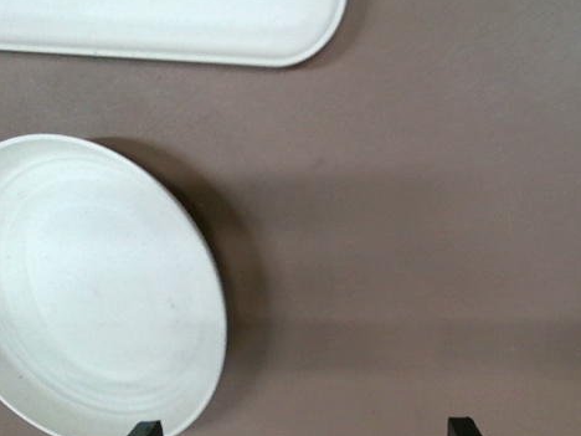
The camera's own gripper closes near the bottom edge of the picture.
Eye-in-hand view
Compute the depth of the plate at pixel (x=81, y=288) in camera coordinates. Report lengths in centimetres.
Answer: 30cm
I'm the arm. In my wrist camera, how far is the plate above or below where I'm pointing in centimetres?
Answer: Up: 2cm
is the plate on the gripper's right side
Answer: No
